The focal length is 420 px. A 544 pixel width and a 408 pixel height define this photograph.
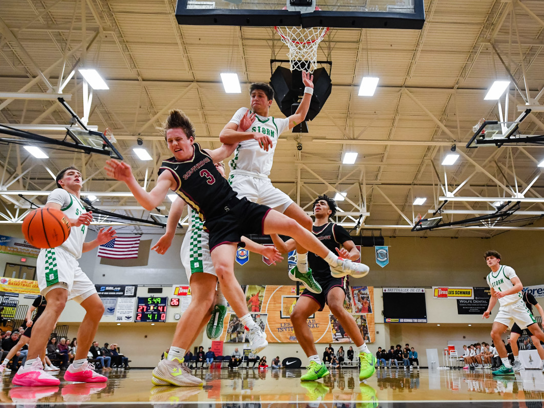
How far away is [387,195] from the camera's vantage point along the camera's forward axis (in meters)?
21.0

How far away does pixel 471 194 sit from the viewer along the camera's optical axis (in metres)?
20.3

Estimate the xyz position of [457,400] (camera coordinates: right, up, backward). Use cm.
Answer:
(90, -95, -201)

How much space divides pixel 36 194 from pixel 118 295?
8772 millimetres

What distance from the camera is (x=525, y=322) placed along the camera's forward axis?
20.6 feet

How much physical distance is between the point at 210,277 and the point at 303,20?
2777 millimetres

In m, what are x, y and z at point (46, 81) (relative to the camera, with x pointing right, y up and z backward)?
(-5.12, 2.77, -9.56)

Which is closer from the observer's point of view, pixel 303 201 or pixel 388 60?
pixel 388 60

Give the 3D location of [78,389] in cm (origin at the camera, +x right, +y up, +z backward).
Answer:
(-122, -117, -265)

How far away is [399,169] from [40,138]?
1407cm

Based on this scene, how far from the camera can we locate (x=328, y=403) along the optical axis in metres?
1.86

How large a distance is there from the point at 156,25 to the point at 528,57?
10658 mm

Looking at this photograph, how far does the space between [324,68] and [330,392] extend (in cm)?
601

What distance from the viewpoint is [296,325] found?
13.8 ft

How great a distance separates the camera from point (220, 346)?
68.5 feet

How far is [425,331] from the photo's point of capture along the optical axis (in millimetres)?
23292

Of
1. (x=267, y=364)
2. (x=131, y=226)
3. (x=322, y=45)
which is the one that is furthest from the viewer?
(x=131, y=226)

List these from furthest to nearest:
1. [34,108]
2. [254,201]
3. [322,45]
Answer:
[34,108]
[322,45]
[254,201]

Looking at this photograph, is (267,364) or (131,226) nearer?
(267,364)

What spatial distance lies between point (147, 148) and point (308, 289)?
44.8ft

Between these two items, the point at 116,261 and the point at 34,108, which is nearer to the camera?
the point at 34,108

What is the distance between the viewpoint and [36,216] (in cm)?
320

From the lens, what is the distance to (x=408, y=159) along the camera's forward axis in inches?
699
